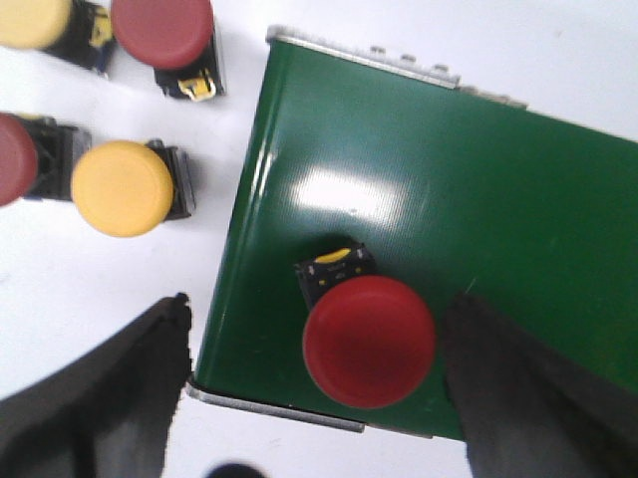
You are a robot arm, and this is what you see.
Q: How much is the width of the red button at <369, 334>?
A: 4.3 cm
